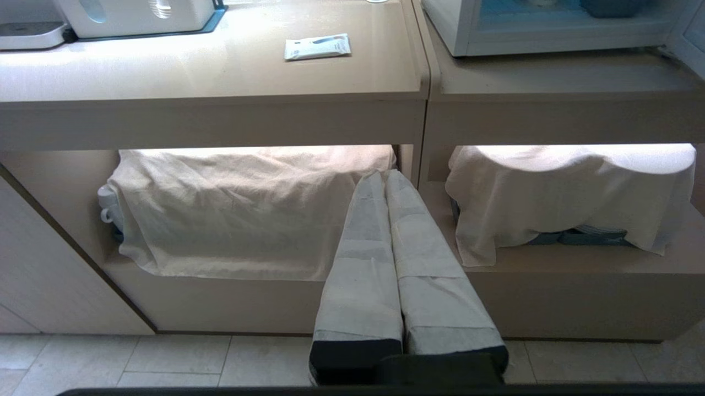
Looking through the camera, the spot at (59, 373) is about 1.178 m away.
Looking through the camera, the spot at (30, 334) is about 1.268 m away.
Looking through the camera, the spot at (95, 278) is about 0.967 m away.
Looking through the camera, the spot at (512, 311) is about 1.034 m away.
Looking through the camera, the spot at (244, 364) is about 1.164 m away.
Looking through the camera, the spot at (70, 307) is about 1.096 m away.
